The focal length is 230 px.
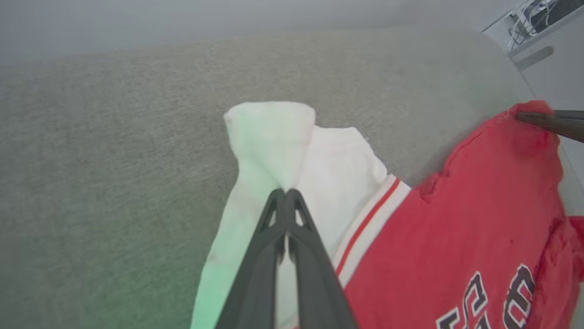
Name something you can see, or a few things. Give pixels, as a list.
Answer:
- white panel [271,136]
- white cabinet [543,56]

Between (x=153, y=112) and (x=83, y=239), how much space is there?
0.08 meters

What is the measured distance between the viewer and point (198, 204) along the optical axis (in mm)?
137

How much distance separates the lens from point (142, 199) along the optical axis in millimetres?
128

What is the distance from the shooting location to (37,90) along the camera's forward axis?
129mm

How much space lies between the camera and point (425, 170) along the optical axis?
21.7 cm

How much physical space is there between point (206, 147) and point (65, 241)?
87 millimetres

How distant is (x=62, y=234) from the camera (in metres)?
0.11

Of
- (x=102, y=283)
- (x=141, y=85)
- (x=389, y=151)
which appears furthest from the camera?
(x=389, y=151)

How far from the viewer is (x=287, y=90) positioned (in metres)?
0.19

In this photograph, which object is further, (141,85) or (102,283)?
(141,85)

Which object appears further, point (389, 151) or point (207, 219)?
point (389, 151)

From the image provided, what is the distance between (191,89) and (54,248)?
0.394 feet

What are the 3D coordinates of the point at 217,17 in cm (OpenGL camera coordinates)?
(-8.6, 17.1, -25.5)

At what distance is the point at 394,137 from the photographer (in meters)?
0.22

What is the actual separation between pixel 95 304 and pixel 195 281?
4.6cm

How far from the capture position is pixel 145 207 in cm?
12.7

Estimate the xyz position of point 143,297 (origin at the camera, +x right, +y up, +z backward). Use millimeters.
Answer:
(-74, -66, -113)
